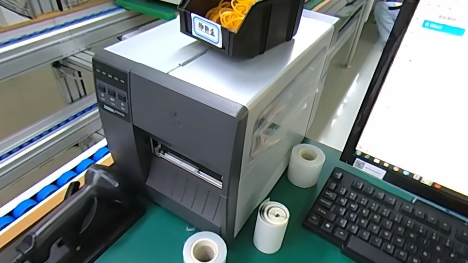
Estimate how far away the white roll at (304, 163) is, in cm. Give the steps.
Edges: (313, 145), (297, 186)
Actual span ≈ 8.9 cm
Span in pixels = √((313 − 297)² + (186 − 145)²) = 44 px
Focal length ≈ 300 px
Distance from the camera = focal length × actual span / span in pixels = 300 × 8.9 / 44 = 60.7 cm
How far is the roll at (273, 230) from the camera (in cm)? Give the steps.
Edges: (277, 201), (263, 253)
Actual span ≈ 8.4 cm
Span in pixels = √((277 − 263)² + (253 − 201)²) = 54 px
Distance from the camera = focal length × actual span / span in pixels = 300 × 8.4 / 54 = 46.7 cm
